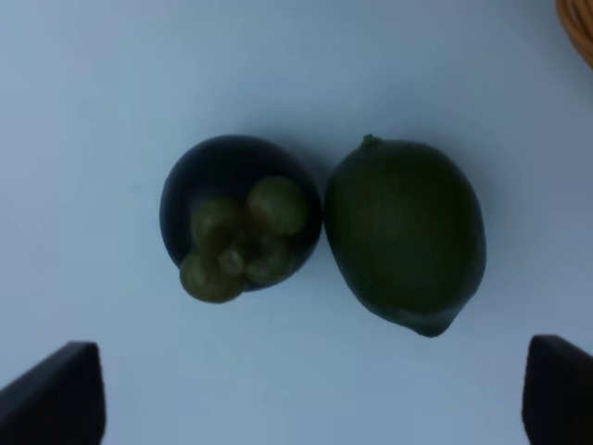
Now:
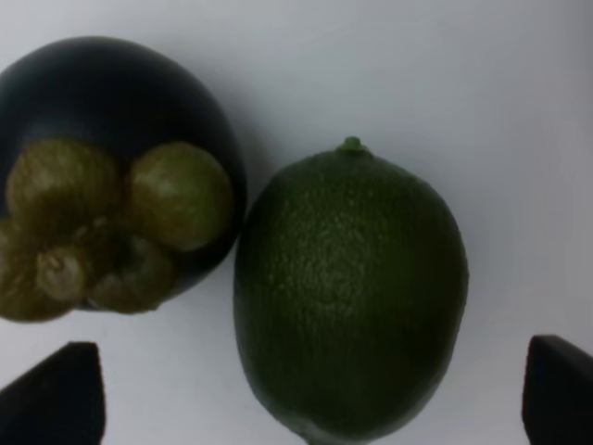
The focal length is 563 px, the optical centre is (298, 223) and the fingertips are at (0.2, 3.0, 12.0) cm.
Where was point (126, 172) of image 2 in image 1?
[245, 203]
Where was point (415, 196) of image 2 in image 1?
[413, 154]
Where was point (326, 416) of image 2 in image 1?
[413, 303]
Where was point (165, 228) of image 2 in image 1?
[274, 225]
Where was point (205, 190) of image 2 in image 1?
[287, 197]
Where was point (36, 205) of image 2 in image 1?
[208, 235]
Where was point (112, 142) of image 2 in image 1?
[232, 190]
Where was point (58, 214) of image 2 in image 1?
[220, 237]
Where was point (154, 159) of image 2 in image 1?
[256, 191]
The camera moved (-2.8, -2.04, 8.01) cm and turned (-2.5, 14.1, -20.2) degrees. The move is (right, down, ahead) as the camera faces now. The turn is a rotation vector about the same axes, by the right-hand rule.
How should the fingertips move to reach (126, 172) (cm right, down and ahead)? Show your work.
Same point in image 1: (245, 203)
Lens distortion: small
Corrected for the turn = (245, 203) rotated by (2.5, -14.1, 20.2) degrees = (117, 134)
Parallax in y = 134 - 172 = -38 px
Pixels from centre = 134 - 223 = -89 px
Depth = (focal length × move down - pixels from centre × move ahead) / parallax = (563 × (-2.04) - (-89) × 8.01) / (-38) = (-1148.52 - (-712.89)) / (-38) = -435.63 / (-38) = 11.5 cm
Right of the camera = (x - centre x) × depth / focal length = (126 - 298) × 11.5 / 563 = -3.5 cm
Down from the camera = (y - centre y) × depth / focal length = (172 - 223) × 11.5 / 563 = -1.0 cm
Offset = (right, down, depth) - fingertips = (-3.5, -1.0, 11.5) - (0.2, 3.0, 12.0) = (-3.7, -4.0, -0.5) cm
Would closing now pinch that exact spot? no
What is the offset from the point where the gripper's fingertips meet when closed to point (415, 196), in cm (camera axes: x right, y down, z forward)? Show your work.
Same point in image 1: (413, 154)
Lens distortion: small
Corrected for the turn = (413, 154) rotated by (2.5, -14.1, 20.2) degrees = (296, 151)
Parallax in x = 296 - 415 = -119 px
Pixels from centre = 296 - 298 = -2 px
Depth = (focal length × move right - pixels from centre × move ahead) / parallax = (563 × (-2.8) - (-2) × 8.01) / (-119) = (-1576.4 - (-16.02)) / (-119) = -1560.38 / (-119) = 13.1 cm
Right of the camera = (x - centre x) × depth / focal length = (415 - 298) × 13.1 / 563 = 2.7 cm
Down from the camera = (y - centre y) × depth / focal length = (196 - 223) × 13.1 / 563 = -0.6 cm
Offset = (right, down, depth) - fingertips = (2.7, -0.6, 13.1) - (0.2, 3.0, 12.0) = (2.5, -3.6, 1.1) cm
Would closing now pinch that exact spot? no
